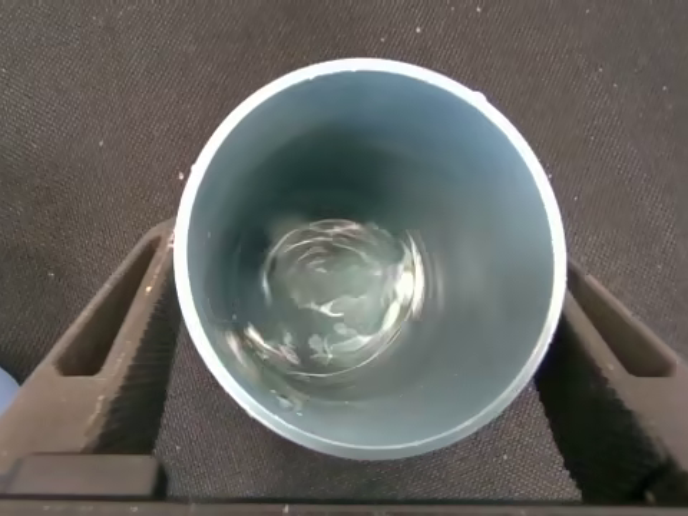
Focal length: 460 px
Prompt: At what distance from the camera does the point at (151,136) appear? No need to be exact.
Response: 18 cm.

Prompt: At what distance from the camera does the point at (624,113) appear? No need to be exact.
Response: 21 cm.

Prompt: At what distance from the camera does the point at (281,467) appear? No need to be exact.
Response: 17 cm.

